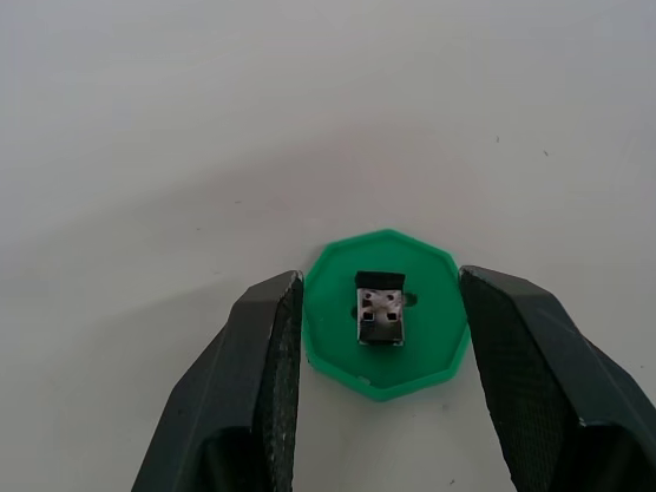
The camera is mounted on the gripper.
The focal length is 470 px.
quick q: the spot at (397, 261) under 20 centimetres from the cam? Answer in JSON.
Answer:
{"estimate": true}
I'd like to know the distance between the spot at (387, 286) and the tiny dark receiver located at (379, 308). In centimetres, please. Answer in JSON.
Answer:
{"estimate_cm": 0.6}
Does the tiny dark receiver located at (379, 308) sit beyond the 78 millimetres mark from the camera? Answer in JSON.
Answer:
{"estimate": true}
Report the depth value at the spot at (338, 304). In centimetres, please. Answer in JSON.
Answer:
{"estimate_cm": 11.9}
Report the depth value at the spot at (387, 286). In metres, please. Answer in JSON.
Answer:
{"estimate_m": 0.117}
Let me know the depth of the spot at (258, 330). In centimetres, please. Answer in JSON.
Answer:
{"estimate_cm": 7.0}
